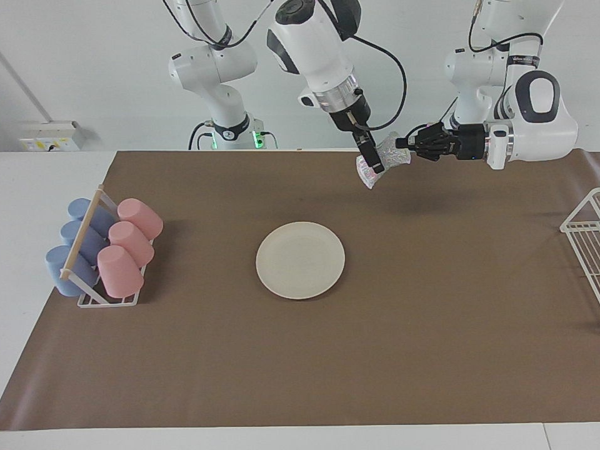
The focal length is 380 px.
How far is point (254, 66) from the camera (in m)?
1.15
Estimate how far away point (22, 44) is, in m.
1.54
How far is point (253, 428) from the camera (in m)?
0.78
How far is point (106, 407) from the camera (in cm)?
79.5
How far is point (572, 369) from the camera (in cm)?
85.8
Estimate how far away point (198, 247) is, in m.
1.02
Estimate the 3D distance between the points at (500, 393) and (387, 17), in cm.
138.8
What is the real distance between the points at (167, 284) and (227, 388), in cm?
31.2
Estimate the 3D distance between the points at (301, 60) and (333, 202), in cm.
54.4
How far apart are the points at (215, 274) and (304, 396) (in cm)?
38.1
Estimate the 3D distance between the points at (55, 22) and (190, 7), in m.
0.94
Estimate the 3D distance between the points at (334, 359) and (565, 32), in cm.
163.2
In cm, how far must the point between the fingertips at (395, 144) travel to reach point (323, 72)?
24.8
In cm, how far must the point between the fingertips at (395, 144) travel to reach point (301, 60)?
28.2
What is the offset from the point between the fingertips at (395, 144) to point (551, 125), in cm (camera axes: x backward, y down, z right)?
7.1, -2.2, 29.6
